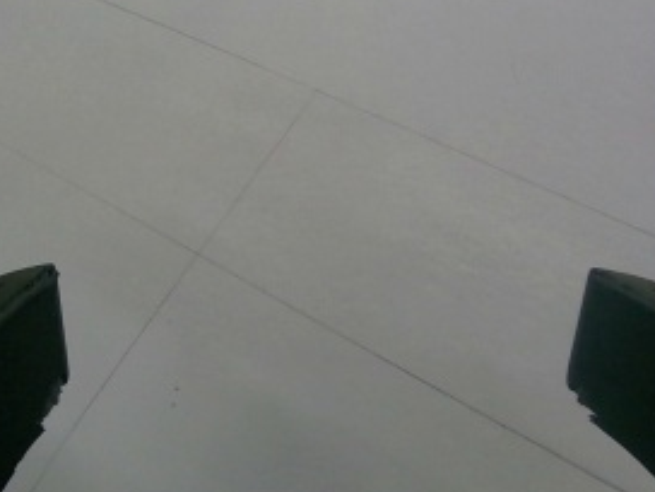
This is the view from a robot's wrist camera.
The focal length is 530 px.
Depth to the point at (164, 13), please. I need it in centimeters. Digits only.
25.2
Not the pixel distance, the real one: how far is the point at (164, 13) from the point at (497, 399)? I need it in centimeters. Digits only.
22.6
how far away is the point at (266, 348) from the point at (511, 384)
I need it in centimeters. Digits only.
8.5
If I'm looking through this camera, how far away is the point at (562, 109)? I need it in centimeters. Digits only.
23.6
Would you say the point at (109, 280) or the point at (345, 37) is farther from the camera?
point at (345, 37)
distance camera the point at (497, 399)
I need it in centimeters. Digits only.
18.2
